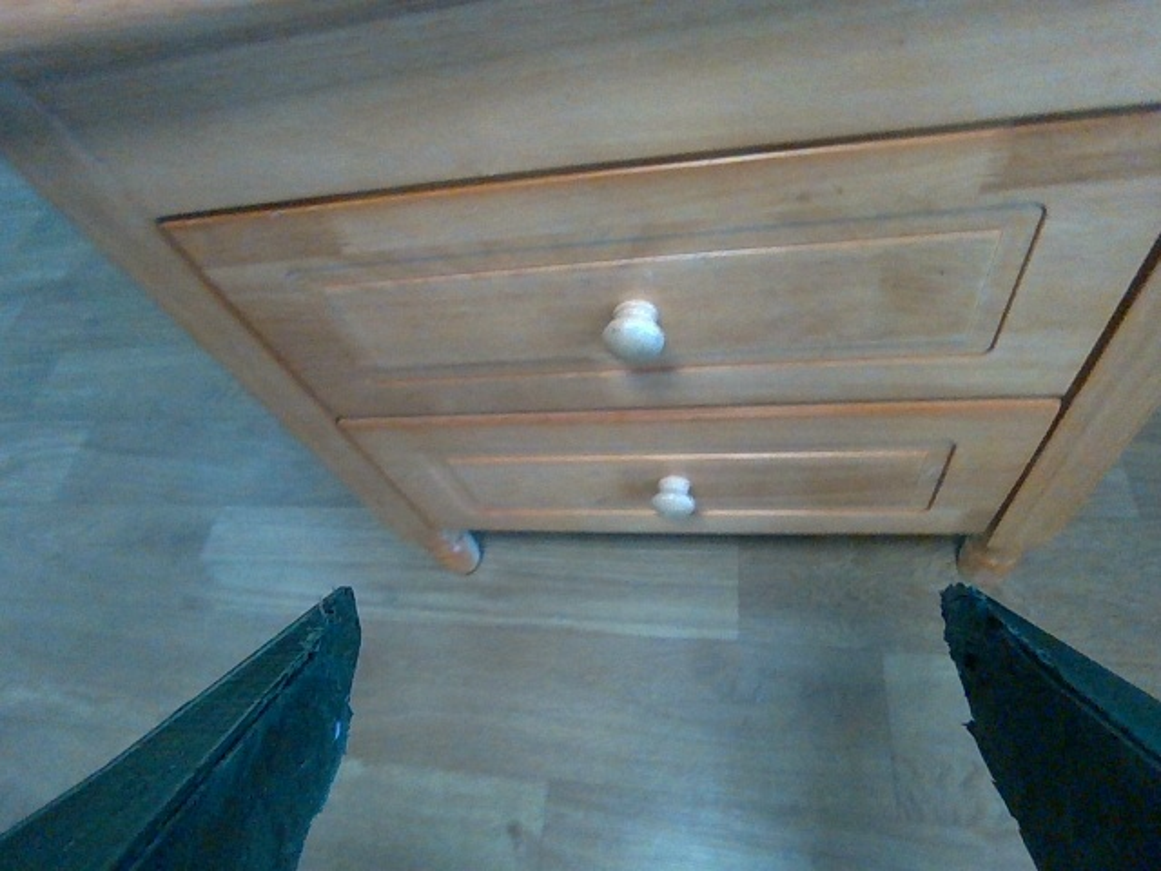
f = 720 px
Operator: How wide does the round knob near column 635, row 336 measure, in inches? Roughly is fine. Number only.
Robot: 1
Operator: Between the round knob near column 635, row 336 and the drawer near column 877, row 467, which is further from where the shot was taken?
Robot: drawer
